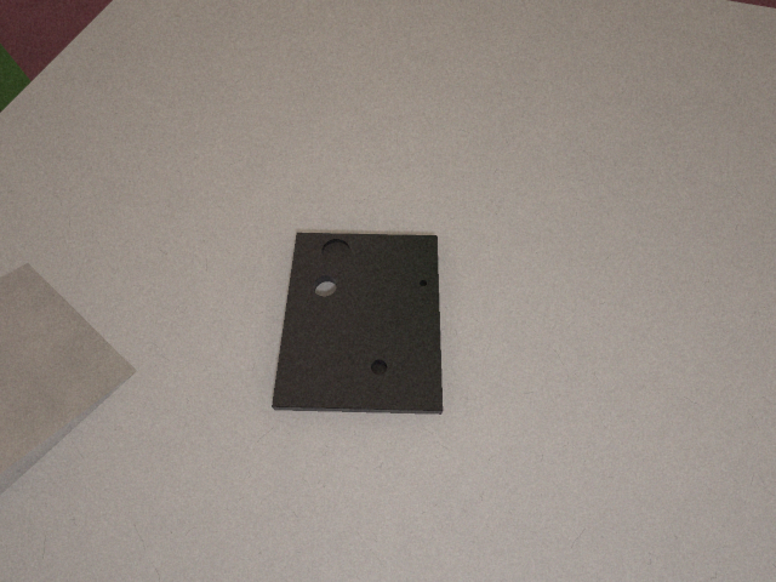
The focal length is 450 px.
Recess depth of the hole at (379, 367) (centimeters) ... 0.8
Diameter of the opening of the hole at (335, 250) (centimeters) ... 2.1
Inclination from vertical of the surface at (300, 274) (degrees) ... 90
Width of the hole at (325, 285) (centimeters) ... 1.7
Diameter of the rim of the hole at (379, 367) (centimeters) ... 1.1
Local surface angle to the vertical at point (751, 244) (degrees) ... 90
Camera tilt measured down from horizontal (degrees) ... 63
